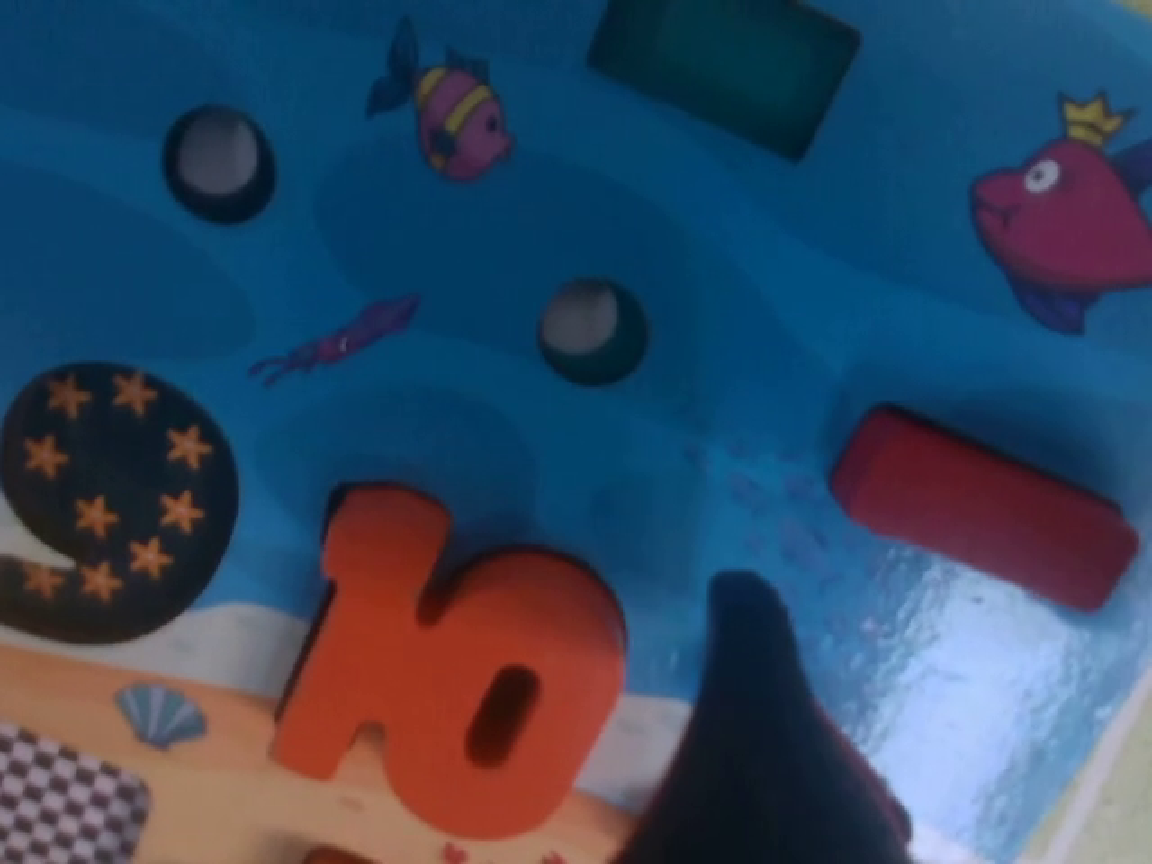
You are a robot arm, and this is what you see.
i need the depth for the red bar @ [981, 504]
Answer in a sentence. From the viewpoint of this photo, the red bar @ [981, 504] is 13.0 cm away.
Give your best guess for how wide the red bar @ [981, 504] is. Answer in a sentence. The real-world width of the red bar @ [981, 504] is close to 1.4 cm.
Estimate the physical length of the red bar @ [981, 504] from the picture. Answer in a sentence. The longest visible dimension of the red bar @ [981, 504] is 3.5 cm.
